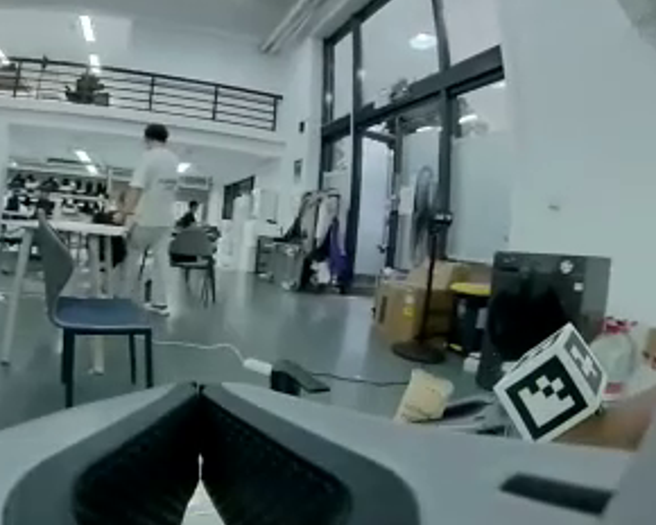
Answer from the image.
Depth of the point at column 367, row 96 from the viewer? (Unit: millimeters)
Around 4819 mm.
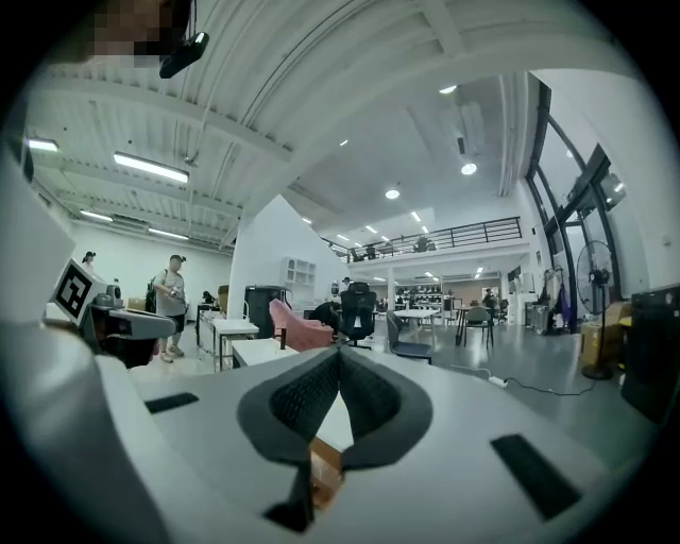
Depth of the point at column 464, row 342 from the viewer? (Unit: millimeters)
Around 2444 mm.
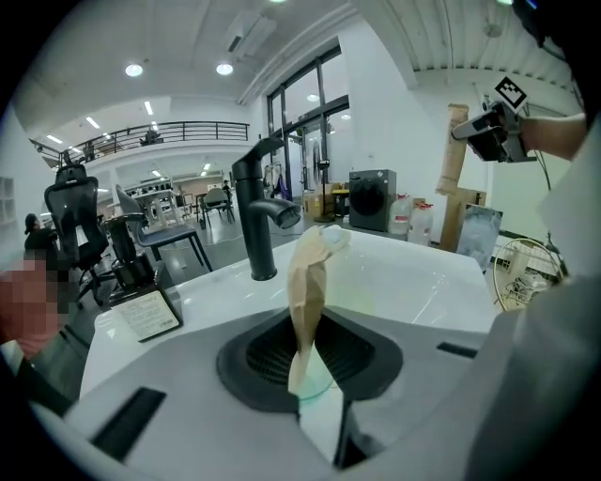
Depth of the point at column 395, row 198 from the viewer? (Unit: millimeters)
Around 1797 mm.
